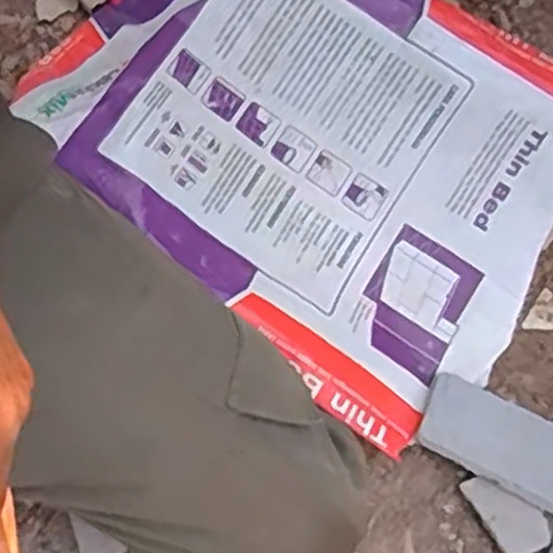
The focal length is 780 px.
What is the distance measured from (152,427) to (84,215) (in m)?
0.136

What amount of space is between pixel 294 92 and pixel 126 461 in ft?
1.443

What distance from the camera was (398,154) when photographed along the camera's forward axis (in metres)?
0.782

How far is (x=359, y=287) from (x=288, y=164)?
139mm

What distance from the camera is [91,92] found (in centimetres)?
72.5

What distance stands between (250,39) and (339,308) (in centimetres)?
27.8

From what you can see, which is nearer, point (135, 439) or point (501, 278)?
point (135, 439)

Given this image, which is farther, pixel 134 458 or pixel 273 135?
pixel 273 135

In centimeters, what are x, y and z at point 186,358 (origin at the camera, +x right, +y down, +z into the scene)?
(-5.4, 4.8, 46.8)

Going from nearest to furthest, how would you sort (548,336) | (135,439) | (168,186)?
(135,439), (168,186), (548,336)

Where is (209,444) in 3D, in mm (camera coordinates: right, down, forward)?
(-40, 98, 469)

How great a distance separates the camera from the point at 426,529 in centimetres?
73.8

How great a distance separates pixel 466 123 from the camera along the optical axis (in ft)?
2.547

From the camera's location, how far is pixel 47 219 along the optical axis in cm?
46.0

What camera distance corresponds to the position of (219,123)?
748 mm

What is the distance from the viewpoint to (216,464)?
18.54 inches

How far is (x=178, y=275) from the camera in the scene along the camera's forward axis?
509 mm

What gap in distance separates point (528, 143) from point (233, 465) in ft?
1.543

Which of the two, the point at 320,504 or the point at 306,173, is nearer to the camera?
the point at 320,504

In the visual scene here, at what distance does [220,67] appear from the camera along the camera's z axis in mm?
758

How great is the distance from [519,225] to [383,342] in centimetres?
17.9

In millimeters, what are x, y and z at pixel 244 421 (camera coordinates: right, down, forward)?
(-19, 87, 481)

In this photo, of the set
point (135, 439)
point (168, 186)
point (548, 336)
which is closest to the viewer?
point (135, 439)
